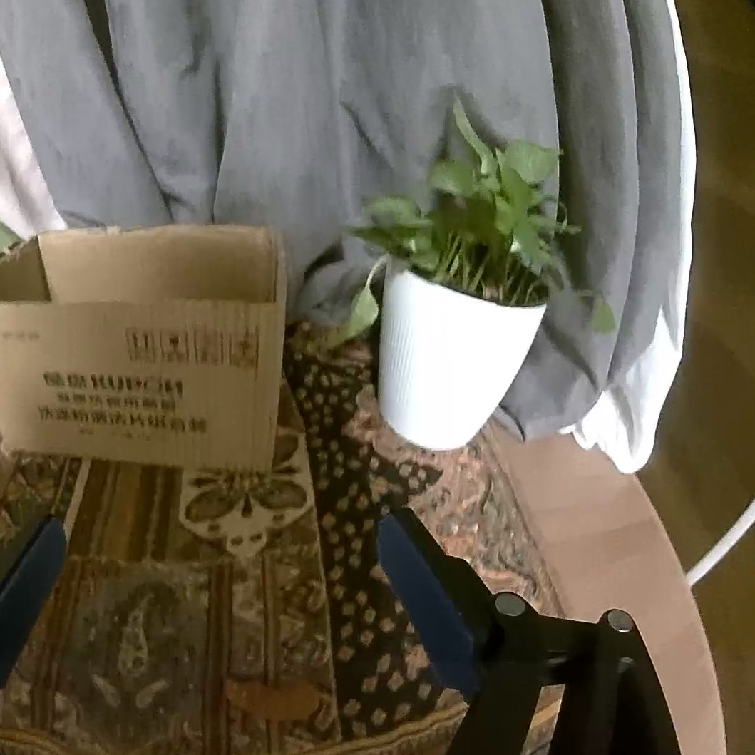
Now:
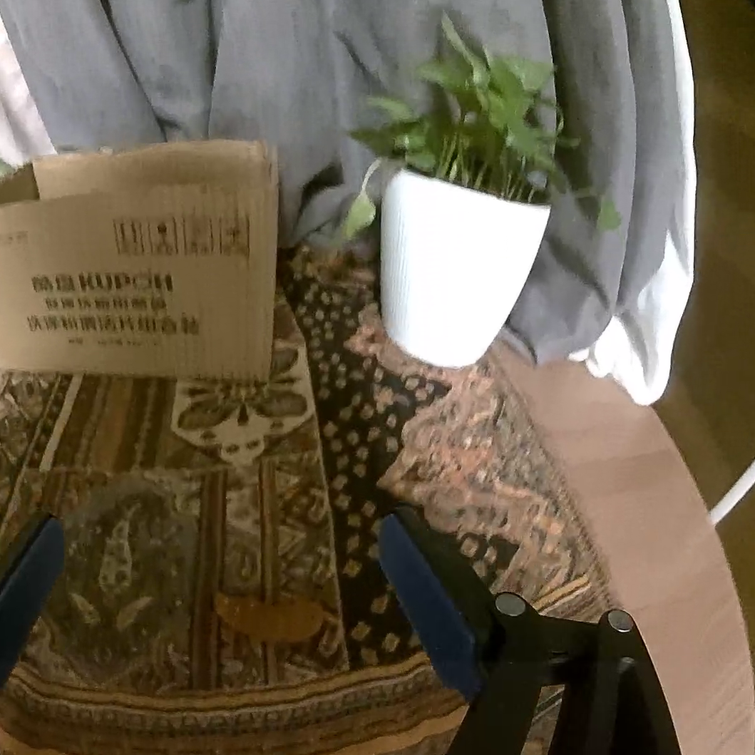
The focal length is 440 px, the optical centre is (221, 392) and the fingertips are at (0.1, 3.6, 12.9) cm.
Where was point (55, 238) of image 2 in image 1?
[68, 341]
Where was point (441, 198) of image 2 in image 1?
[443, 303]
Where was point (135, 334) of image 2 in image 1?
[145, 429]
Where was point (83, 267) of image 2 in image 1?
[95, 369]
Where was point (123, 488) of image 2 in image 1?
[136, 578]
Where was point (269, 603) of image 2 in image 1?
[271, 686]
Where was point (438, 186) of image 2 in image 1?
[440, 291]
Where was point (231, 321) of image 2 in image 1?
[237, 423]
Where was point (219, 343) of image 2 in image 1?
[226, 441]
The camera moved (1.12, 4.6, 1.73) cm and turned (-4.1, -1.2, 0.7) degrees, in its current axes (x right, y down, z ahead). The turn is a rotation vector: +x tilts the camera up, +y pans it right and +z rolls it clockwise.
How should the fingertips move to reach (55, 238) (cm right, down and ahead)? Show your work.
In image 1: (68, 341)
Lens distortion: too large to triangulate
Depth ~ 25.4 cm
Right of the camera ~ -10.5 cm
Down from the camera ~ -9.8 cm
From the fingertips = (right, down, depth) - fingertips = (-10.5, -9.8, 25.4) - (0.1, 3.6, 12.9) = (-10.6, -13.4, 12.5) cm
If I closed now, would that point be between the fingertips? no
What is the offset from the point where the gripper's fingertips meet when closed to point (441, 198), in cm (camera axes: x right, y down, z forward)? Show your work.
In image 1: (443, 303)
Lens distortion: too large to triangulate
Depth ~ 24.2 cm
Right of the camera ~ 14.5 cm
Down from the camera ~ -12.8 cm
From the fingertips = (right, down, depth) - fingertips = (14.5, -12.8, 24.2) - (0.1, 3.6, 12.9) = (14.4, -16.4, 11.3) cm
If I closed now, would that point be between the fingertips? no
